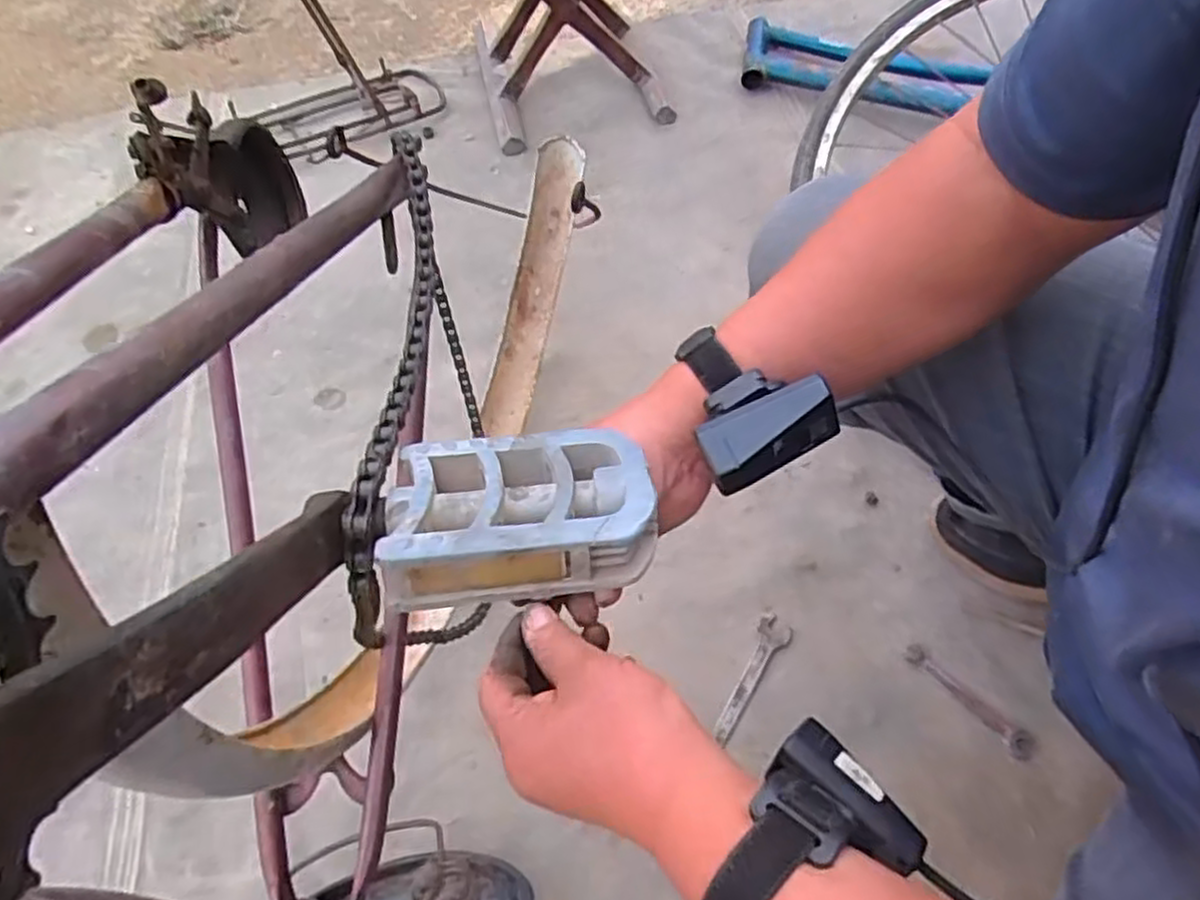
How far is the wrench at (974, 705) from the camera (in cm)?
66.9
